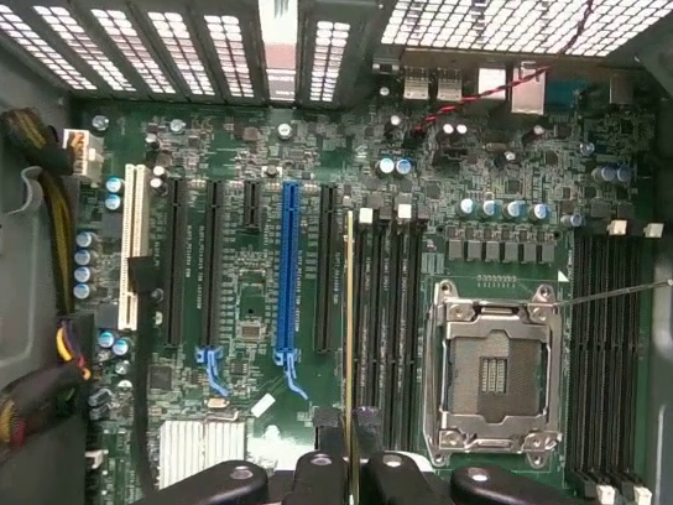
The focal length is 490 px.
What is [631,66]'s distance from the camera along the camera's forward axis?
9.99 inches

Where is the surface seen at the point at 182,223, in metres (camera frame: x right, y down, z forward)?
(-0.083, -0.016, 0.259)

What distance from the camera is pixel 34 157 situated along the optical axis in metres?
0.197

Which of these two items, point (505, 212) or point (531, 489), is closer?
point (531, 489)

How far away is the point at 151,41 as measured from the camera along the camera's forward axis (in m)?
0.193

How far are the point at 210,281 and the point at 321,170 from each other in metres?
0.085

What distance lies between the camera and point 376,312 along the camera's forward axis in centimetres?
26.8

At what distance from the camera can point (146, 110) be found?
263 millimetres

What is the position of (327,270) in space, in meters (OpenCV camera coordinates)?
(-0.005, 0.010, 0.262)

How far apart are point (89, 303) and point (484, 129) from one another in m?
0.239

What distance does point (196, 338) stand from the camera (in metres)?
0.261

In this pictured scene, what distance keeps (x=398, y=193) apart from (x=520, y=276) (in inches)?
3.24

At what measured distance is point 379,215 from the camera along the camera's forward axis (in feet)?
0.843

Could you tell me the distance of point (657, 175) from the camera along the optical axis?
28.6 cm

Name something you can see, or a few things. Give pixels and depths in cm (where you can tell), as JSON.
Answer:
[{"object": "ram", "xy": [350, 319]}, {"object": "open processor socket", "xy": [496, 369], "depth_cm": 27.3}]

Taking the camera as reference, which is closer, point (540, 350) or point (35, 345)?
point (35, 345)

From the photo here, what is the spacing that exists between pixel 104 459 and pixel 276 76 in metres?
0.220
